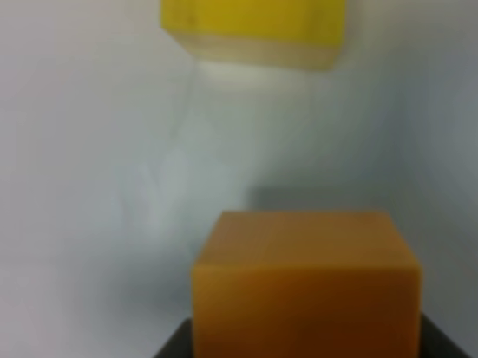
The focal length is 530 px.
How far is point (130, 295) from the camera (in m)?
0.17
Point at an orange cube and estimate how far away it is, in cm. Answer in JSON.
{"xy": [305, 313], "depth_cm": 10.0}
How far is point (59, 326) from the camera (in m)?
0.17
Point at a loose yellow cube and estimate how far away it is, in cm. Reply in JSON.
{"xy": [253, 29], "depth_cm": 11.8}
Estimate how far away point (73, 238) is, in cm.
16.4
